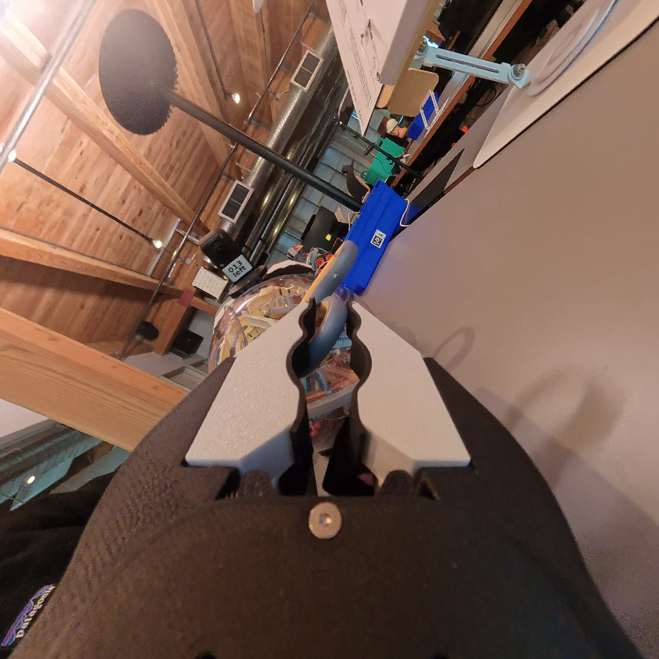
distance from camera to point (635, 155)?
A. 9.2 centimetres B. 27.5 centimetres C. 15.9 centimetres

C

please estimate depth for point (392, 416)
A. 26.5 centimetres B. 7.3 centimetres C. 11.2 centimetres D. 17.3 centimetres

B

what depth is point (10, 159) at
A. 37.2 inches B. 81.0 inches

B

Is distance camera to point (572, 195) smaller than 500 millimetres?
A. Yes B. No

A

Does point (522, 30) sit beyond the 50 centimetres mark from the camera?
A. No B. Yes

B

